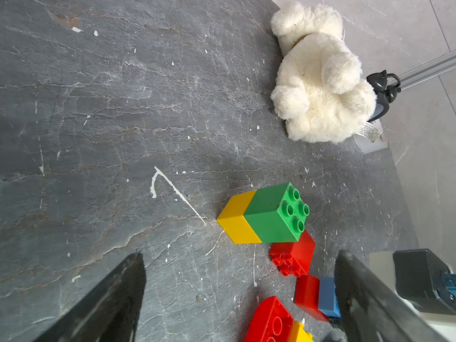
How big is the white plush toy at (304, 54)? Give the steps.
Real size ≈ 22.5 cm
Edge pixels: (283, 7), (342, 140)
Apparent size = √((342 - 283)² + (140 - 7)²) = 145 px
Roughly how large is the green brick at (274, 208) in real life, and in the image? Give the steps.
Real size ≈ 5.1 cm
Edge pixels: (260, 189), (297, 240)
Apparent size = √((297 - 260)² + (240 - 189)²) = 63 px
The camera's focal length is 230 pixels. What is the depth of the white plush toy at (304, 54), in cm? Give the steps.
Distance = focal length · real size / apparent size = 230 · 22.5 / 145 = 35.7 cm
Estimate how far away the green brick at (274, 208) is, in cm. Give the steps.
Distance = focal length · real size / apparent size = 230 · 5.1 / 63 = 18.6 cm
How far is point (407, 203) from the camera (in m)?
0.738
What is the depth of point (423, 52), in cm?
70.5
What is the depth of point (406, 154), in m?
0.771
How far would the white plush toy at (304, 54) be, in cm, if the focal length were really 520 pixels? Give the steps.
Distance = focal length · real size / apparent size = 520 · 22.5 / 145 = 80.7 cm
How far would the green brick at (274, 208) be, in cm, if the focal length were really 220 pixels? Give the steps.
Distance = focal length · real size / apparent size = 220 · 5.1 / 63 = 17.8 cm
